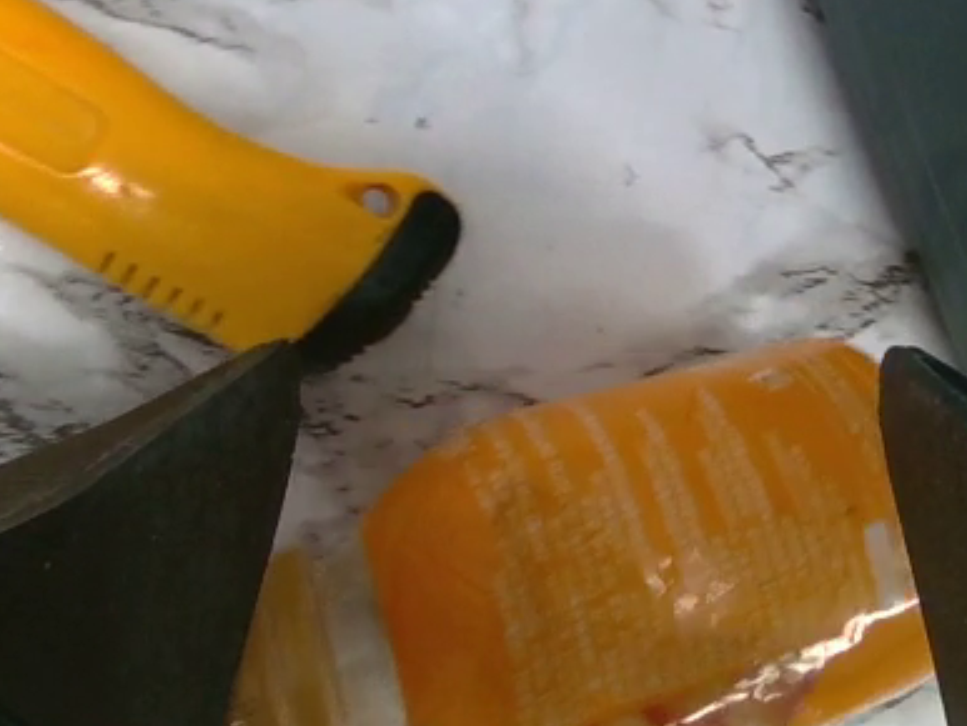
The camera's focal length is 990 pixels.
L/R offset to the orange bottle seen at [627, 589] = 6 mm right
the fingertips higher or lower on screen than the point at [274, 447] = higher
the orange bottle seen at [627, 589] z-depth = 138 mm
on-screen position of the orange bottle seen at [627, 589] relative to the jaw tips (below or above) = below
